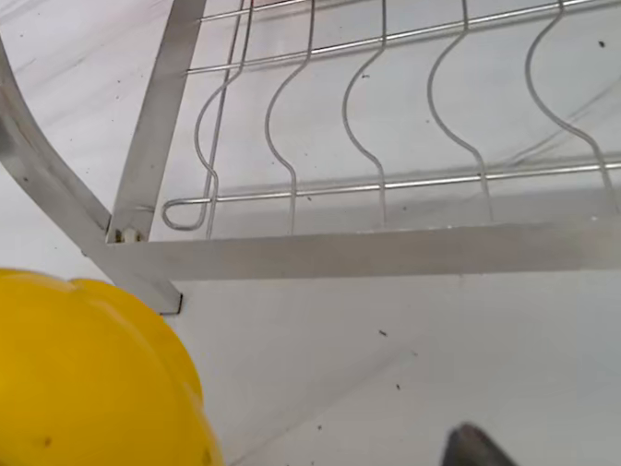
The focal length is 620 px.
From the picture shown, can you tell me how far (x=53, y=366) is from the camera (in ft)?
0.382

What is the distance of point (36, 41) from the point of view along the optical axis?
48.2 centimetres

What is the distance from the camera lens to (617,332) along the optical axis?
25.5 cm

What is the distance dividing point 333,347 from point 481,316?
2.36 inches

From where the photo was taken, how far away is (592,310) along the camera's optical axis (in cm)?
26.0

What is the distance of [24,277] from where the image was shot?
0.133 m

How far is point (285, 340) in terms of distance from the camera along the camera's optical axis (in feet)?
0.946

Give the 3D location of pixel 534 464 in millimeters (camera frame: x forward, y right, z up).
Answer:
(243, 72, -70)

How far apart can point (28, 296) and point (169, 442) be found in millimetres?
40

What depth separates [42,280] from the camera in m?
0.135

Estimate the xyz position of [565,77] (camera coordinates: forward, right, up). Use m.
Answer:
(0.311, 0.118, 0.072)

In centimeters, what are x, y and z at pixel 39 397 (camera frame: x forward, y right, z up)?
(11.1, -4.9, -2.7)

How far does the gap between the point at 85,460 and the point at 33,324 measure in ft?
0.090

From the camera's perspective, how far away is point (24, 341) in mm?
116

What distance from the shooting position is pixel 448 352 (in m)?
0.268
